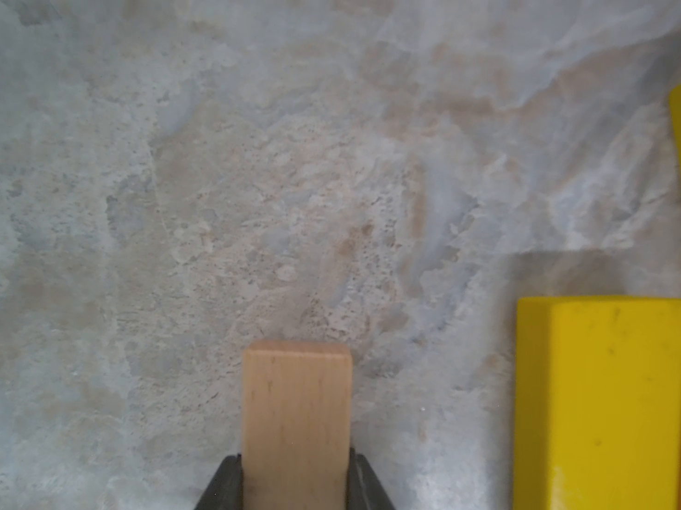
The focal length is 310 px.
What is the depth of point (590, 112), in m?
0.087
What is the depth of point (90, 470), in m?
0.108
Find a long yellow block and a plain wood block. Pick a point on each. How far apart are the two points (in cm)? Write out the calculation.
Long yellow block: at (602, 349), depth ≈ 7.9 cm
Plain wood block: at (280, 475), depth ≈ 8.0 cm
Difference in the image plane ≈ 8.7 cm
Depth difference = 8.0 − 7.9 = 0.1 cm
Distance = √(difference in the image plane² + depth difference²) = √(8.7² + 0.1²) = 8.7 cm
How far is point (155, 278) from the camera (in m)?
0.101
